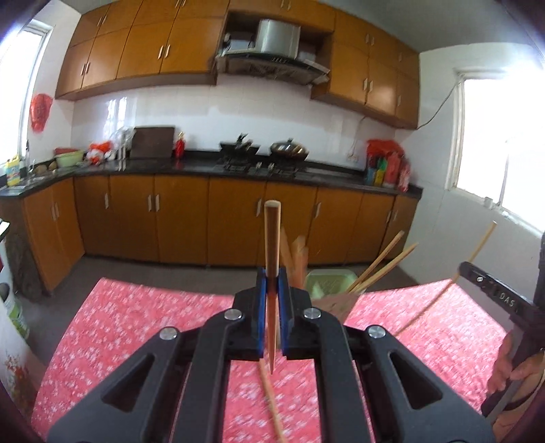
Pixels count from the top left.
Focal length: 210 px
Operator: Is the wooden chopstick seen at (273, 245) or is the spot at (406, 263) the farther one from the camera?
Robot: The spot at (406, 263).
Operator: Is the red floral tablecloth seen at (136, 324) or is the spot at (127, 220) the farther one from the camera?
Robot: The spot at (127, 220).
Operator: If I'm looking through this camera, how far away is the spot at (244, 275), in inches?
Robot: 62.1 inches.
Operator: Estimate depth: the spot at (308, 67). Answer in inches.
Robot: 48.8 inches.
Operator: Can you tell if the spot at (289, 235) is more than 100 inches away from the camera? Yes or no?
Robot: No.
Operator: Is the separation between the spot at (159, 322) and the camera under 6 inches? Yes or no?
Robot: No.
